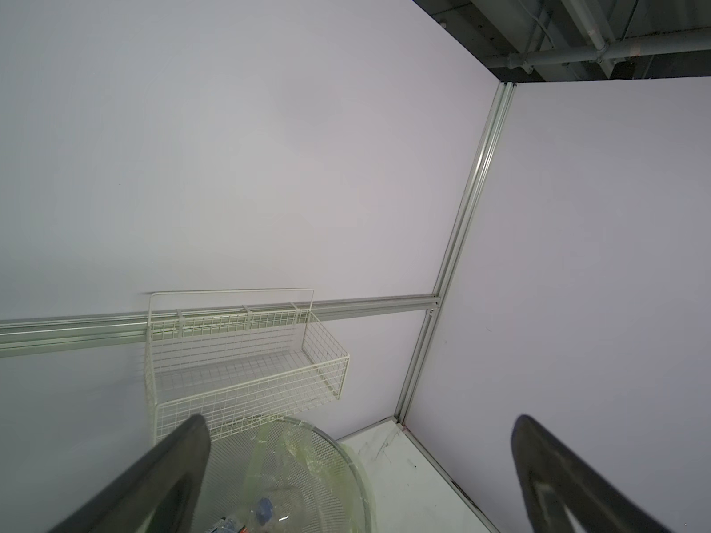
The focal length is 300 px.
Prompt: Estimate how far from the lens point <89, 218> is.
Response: around 37.6cm

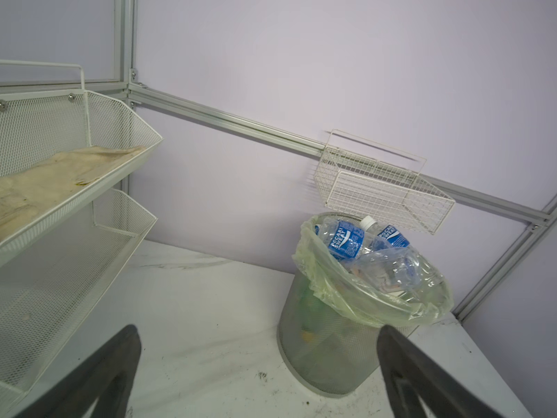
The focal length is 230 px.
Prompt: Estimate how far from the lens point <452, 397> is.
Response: around 6.6cm

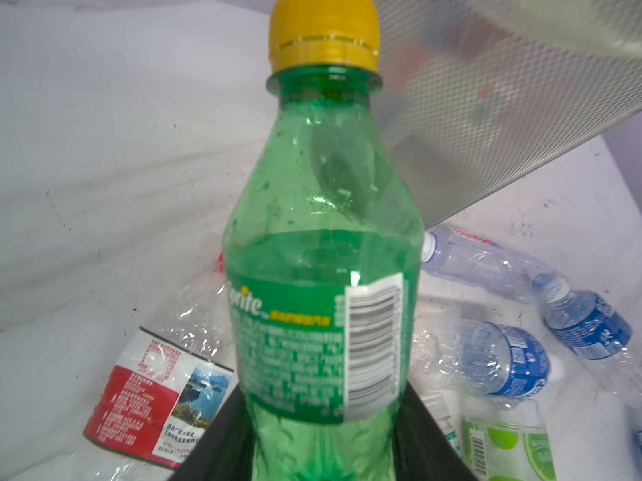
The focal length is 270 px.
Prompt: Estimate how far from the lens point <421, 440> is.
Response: around 6.6cm

